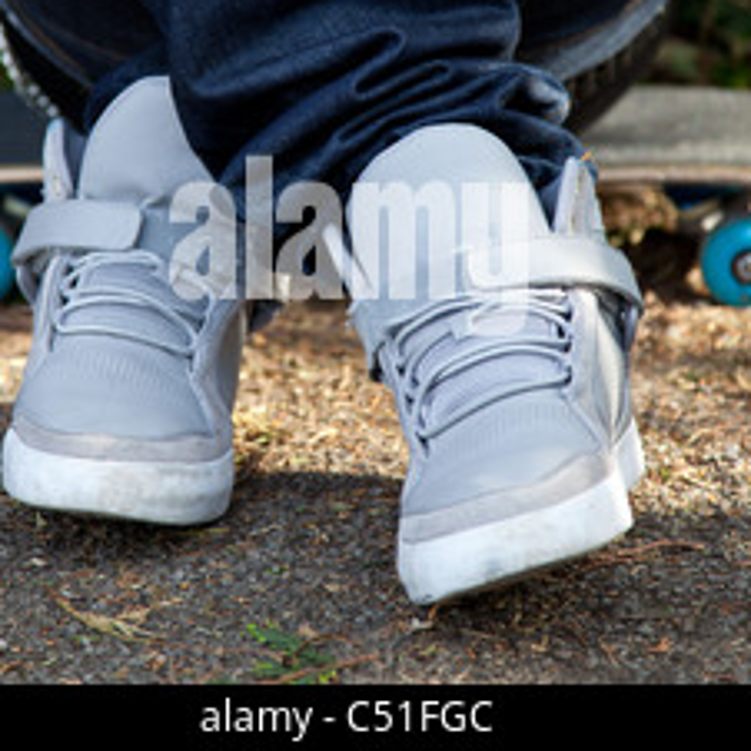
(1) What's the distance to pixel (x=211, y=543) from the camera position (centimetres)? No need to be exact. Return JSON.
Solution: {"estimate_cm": 102}
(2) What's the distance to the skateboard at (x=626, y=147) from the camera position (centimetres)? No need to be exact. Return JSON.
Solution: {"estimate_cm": 149}
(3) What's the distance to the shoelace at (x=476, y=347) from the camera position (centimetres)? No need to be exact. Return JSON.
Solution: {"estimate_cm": 97}
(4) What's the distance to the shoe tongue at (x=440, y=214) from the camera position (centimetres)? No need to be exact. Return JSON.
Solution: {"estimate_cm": 98}
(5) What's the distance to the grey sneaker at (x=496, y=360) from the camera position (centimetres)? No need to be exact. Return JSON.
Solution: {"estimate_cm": 97}
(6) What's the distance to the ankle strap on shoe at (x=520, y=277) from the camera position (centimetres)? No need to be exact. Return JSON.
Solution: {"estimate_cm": 98}
